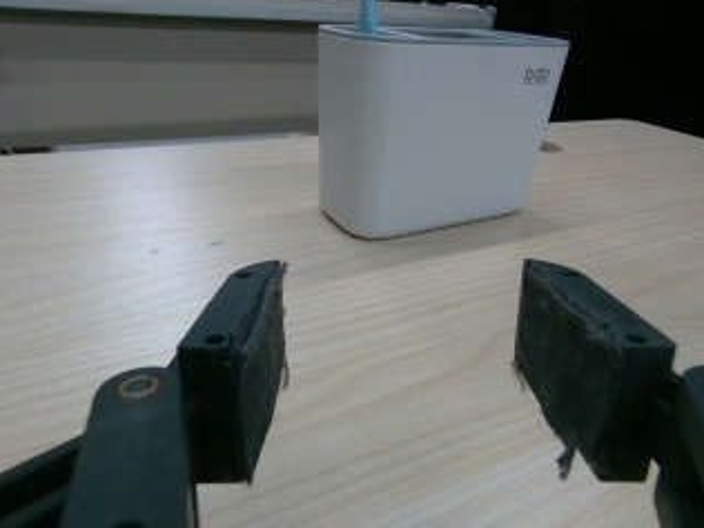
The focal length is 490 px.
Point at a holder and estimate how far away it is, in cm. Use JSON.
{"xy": [437, 128], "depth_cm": 26.9}
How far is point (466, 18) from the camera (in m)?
1.652
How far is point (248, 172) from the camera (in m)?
0.382
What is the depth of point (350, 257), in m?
0.272
